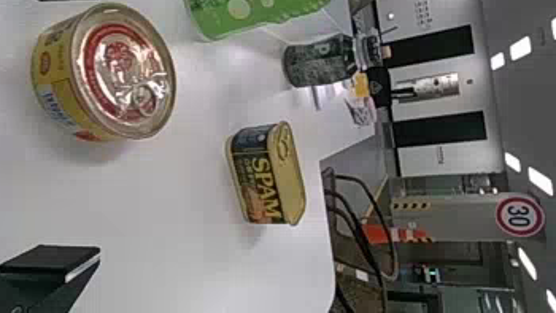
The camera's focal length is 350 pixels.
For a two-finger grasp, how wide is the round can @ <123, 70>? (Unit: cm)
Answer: 7.6 centimeters
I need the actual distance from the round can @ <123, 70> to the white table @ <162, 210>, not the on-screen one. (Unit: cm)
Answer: 10.7 centimeters
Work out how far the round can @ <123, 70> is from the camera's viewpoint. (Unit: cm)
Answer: 18.5 centimeters
